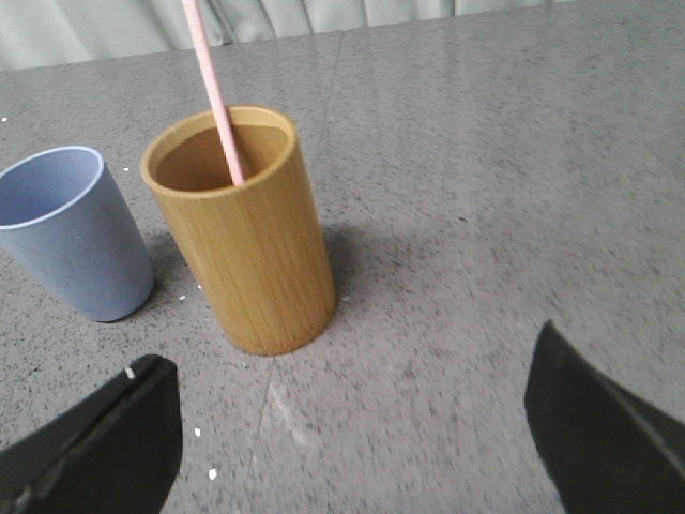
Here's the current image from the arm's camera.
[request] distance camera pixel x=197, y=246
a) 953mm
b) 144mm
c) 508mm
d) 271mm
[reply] d
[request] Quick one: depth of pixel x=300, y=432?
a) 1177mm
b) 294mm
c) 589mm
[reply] b
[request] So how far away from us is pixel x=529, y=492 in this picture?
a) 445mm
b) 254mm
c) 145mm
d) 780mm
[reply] b
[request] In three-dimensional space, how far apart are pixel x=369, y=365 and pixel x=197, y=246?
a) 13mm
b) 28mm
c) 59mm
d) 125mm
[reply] d
